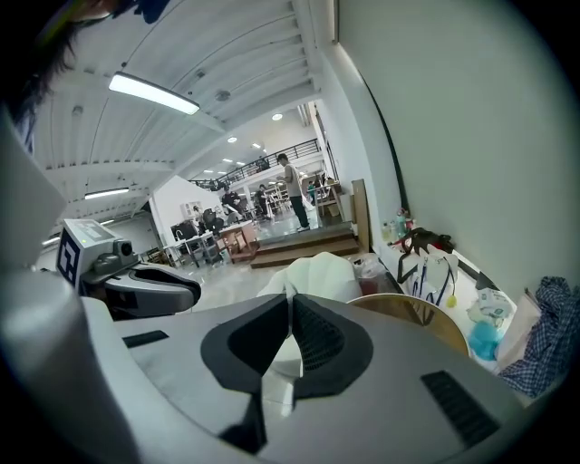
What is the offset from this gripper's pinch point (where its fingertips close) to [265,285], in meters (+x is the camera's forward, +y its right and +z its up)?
(1.673, -0.340, -0.711)

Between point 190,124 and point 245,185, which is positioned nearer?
point 190,124

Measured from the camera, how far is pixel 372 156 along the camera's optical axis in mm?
1025

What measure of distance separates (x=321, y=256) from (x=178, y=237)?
4.417 meters

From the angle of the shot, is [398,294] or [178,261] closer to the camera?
[398,294]

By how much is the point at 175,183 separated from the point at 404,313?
6.051 metres

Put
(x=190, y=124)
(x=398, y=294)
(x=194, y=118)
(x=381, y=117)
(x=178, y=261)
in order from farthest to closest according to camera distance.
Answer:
(x=178, y=261) > (x=190, y=124) > (x=194, y=118) > (x=381, y=117) > (x=398, y=294)

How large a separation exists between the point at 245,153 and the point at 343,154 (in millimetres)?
3209

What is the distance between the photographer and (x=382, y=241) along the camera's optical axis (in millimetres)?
1168

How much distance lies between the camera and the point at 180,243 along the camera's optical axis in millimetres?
3481

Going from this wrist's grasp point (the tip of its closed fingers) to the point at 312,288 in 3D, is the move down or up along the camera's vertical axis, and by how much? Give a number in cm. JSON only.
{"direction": "down", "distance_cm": 43.5}

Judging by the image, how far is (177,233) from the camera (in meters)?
3.522

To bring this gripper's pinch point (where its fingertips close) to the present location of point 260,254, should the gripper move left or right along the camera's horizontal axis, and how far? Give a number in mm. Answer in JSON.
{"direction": "left", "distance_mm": 573}

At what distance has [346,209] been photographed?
90.78 inches

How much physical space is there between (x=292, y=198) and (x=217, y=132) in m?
2.023

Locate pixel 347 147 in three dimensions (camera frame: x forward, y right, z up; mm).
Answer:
(1578, 744, 1068)

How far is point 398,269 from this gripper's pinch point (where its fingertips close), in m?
1.105

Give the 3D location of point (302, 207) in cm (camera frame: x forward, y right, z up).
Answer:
(255.1, 21.7, 39.0)

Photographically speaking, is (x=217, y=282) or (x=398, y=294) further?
(x=217, y=282)

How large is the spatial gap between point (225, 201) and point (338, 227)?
313.5 cm

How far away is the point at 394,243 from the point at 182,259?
5.131 metres

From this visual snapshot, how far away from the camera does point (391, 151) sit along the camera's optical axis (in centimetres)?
96.5

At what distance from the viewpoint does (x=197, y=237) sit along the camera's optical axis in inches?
116.72

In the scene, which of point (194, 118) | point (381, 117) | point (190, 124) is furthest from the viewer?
point (190, 124)

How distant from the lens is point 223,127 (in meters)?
2.175

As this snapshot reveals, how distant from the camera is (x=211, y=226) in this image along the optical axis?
3773mm

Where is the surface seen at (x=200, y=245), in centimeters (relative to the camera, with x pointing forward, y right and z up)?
(333.0, -242.6, -44.1)
